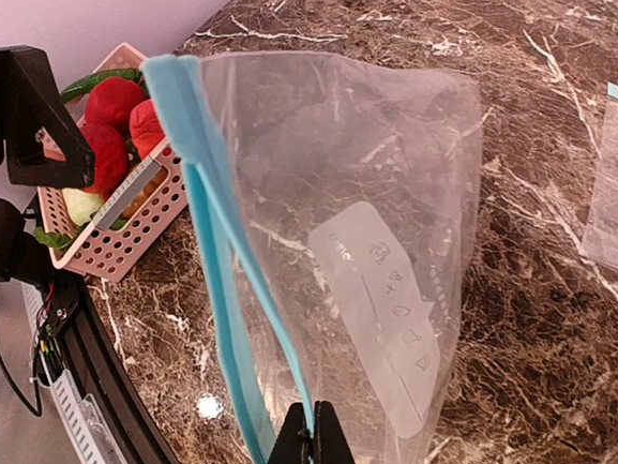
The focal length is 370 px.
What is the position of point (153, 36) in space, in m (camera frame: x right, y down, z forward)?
(-0.269, -0.336, 0.535)

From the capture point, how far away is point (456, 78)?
1.000 ft

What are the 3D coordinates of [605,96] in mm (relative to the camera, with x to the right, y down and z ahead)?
(272, -123, 244)

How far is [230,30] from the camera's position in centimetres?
48.2

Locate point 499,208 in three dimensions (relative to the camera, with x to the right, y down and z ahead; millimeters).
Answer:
(143, -18, 250)

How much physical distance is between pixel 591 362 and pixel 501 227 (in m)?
0.119

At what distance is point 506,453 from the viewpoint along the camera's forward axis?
185 mm

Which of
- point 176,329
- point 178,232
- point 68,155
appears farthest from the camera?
point 178,232

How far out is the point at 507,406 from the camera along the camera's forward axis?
0.650 feet

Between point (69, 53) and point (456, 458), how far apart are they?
27.37 inches

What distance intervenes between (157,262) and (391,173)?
242mm

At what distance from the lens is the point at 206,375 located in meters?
0.284

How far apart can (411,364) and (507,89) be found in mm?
252

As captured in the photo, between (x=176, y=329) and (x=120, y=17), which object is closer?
(x=176, y=329)

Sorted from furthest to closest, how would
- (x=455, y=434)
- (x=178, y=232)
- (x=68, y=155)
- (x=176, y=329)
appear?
(x=178, y=232)
(x=176, y=329)
(x=455, y=434)
(x=68, y=155)

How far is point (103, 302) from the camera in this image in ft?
1.185

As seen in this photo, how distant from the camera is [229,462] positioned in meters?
0.247

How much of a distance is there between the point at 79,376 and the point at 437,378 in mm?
366

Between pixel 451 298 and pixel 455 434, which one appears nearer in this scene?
pixel 455 434

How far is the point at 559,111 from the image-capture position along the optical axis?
257 mm

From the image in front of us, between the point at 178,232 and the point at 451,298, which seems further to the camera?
the point at 178,232

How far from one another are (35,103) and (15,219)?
317 mm

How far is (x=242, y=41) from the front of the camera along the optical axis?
45.7cm
